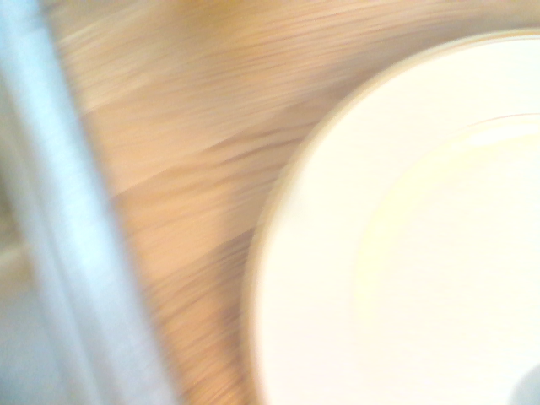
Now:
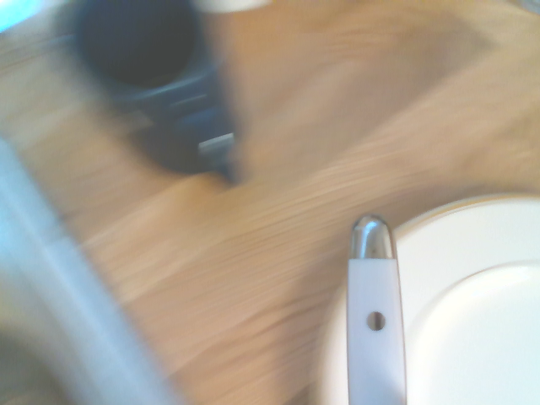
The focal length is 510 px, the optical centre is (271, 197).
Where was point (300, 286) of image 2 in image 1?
[293, 113]
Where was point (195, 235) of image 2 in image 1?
[185, 42]
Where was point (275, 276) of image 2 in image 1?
[267, 98]
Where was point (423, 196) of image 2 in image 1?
[457, 27]
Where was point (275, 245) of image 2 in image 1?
[273, 65]
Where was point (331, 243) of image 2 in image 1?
[337, 70]
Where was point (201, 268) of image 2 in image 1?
[186, 79]
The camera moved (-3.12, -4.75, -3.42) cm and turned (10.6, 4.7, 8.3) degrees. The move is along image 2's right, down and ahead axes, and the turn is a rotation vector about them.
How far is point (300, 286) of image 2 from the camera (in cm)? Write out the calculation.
Match in image 1: (293, 113)
Lens distortion: small
With the camera's turn undone = (293, 113) rotated by (-10.6, -4.7, -8.3) degrees = (246, 209)
Shift in y = 209 - 286 = -77 px
Pixels from centre = 209 - 197 = 12 px
Depth = (focal length * move down - pixels from centre * move ahead) / shift = (510 * (-4.75) - 12 * (-3.42)) / (-77) = (-2422.5 - (-41.04)) / (-77) = -2381.46 / (-77) = 30.9 cm
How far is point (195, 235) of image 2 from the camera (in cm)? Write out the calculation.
Match in image 1: (185, 42)
Lens distortion: small
With the camera's turn undone = (185, 42) rotated by (-10.6, -4.7, -8.3) degrees = (131, 155)
Shift in y = 155 - 235 = -80 px
Pixels from centre = 155 - 197 = -42 px
Depth = (focal length * move down - pixels from centre * move ahead) / shift = (510 * (-4.75) - (-42) * (-3.42)) / (-80) = (-2422.5 - 143.64) / (-80) = -2566.14 / (-80) = 32.1 cm
